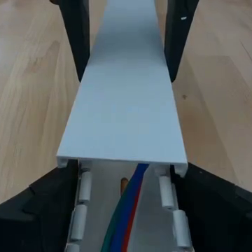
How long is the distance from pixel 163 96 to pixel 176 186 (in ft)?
0.139

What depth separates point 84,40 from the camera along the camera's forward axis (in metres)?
0.134

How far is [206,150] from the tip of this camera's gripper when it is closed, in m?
0.073

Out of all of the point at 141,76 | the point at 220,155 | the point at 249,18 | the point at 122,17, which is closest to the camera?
the point at 141,76

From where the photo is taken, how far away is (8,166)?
0.143 metres

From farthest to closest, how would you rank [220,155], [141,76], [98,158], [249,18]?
1. [249,18]
2. [220,155]
3. [141,76]
4. [98,158]

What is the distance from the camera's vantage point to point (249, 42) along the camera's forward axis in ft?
0.826

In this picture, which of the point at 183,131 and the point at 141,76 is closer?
the point at 141,76

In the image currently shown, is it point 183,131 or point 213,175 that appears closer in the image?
point 213,175

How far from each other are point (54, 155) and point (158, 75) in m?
0.085

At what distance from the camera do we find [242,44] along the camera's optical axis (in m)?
0.249

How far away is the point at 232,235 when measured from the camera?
66mm

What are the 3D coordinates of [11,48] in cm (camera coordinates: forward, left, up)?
(23.3, 12.3, 8.3)

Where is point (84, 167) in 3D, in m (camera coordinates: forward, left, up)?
(0.094, 0.018, -0.017)

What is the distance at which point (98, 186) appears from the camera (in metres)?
0.133

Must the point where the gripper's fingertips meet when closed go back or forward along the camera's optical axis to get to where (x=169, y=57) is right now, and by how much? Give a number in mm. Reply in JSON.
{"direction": "forward", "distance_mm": 30}

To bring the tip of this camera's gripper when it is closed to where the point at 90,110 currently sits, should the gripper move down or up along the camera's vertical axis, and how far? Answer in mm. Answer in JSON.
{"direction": "up", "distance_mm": 27}

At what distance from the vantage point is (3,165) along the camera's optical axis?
0.143m

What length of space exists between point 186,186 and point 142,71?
0.221ft

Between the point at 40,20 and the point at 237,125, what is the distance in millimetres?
250

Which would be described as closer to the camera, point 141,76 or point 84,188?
point 84,188

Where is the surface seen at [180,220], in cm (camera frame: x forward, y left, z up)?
(8.4, -2.0, -3.4)

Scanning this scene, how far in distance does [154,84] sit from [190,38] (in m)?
0.164

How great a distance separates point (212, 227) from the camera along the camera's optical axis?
75 mm

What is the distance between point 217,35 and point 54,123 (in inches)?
8.03

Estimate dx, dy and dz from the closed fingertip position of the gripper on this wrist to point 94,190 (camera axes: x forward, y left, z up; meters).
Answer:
(0.021, 0.018, -0.018)

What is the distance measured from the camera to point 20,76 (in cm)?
20.3
